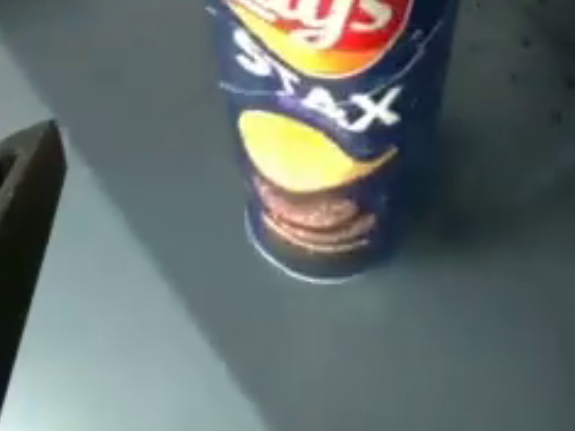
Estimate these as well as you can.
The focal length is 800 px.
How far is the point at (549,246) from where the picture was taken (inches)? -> 13.1 inches
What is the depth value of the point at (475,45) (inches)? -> 14.0 inches
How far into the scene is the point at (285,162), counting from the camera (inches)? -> 9.7 inches
